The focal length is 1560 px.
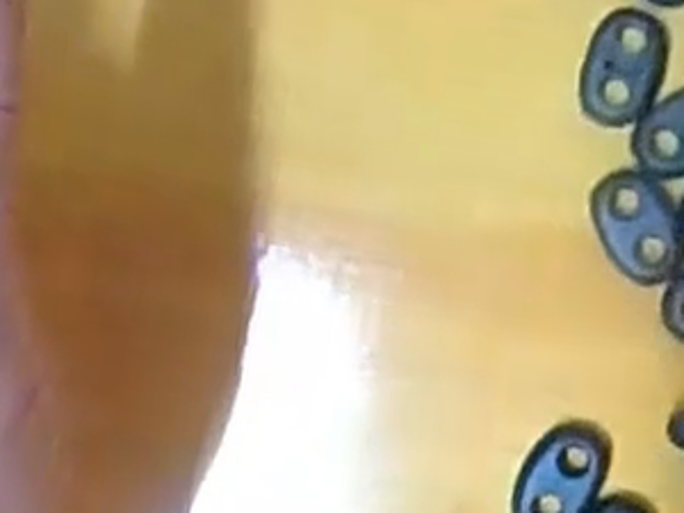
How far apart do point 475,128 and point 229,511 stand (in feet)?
0.29

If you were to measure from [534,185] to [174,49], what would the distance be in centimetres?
7.4

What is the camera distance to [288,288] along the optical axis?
11.96 inches

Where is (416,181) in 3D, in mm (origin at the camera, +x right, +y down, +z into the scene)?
(15, -15, 308)

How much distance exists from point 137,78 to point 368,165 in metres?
0.04

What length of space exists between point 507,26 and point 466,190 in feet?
0.11

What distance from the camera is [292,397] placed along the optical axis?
0.31m

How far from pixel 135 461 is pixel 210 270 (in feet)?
0.13

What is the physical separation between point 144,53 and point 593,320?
100 mm

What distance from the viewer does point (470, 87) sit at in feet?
1.01

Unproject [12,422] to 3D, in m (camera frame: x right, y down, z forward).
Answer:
(-0.043, 0.022, 0.222)

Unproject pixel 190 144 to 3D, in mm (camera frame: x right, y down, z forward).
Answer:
(-28, -21, 309)

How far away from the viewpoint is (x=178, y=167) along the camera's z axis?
309 mm

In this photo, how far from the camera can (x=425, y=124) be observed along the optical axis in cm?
30.9

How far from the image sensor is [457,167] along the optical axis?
30.9cm

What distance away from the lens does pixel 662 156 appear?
0.28m

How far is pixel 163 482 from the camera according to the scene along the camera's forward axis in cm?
31.6

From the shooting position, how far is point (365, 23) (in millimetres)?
305
